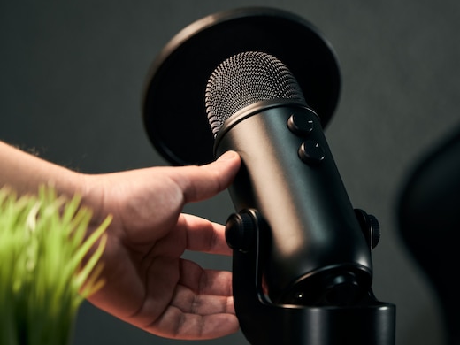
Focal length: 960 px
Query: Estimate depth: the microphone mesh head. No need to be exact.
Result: 27 inches
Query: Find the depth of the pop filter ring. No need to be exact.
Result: 28 inches
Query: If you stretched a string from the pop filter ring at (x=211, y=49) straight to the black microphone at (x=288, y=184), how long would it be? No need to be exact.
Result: 5 inches
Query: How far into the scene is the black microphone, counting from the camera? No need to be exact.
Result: 25 inches
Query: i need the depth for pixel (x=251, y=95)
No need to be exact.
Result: 27 inches
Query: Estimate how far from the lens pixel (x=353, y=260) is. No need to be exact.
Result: 24 inches
